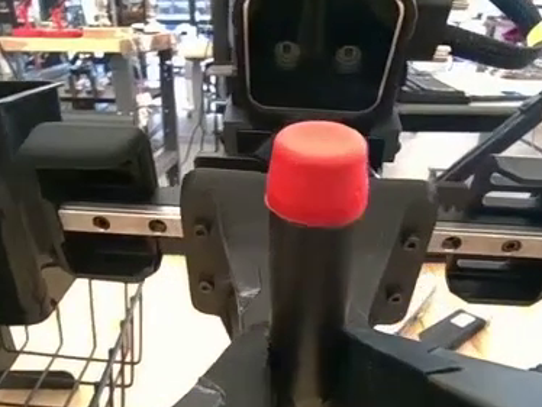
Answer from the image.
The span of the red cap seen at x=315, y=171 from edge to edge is 1.6cm.
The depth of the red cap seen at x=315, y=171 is 6.9cm.
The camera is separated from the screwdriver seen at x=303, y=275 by 7.9cm.
